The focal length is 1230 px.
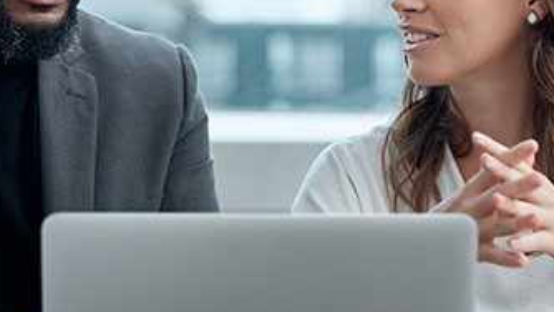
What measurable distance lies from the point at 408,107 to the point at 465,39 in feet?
0.70

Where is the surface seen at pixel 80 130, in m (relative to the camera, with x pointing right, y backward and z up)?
(-0.32, -1.98, 0.04)

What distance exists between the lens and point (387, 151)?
2.06 meters

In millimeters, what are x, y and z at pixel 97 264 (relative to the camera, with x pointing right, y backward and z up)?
(-157, -1081, -95)

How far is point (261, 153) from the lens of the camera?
277cm

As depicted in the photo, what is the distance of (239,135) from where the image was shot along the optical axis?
110 inches

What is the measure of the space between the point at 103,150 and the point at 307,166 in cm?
86

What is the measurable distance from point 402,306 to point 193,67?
3.60 ft

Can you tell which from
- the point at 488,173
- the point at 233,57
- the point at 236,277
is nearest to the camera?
the point at 236,277

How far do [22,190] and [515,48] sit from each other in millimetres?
841

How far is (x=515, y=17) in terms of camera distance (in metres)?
2.01

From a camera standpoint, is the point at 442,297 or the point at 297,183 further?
the point at 297,183

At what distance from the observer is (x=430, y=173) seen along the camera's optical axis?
2.02m

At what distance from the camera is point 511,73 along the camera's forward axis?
6.82 ft

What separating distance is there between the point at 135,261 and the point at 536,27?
117 cm

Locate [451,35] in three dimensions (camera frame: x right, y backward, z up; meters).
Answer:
(0.28, -1.95, 0.19)

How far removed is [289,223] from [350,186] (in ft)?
3.02

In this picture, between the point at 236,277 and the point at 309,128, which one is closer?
the point at 236,277

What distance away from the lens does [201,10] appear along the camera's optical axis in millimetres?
2760

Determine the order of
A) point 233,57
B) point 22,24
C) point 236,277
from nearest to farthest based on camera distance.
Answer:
point 236,277 → point 22,24 → point 233,57

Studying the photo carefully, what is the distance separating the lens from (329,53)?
278cm

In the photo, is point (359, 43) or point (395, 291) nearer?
point (395, 291)

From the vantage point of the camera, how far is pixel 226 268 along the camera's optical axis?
42.4 inches
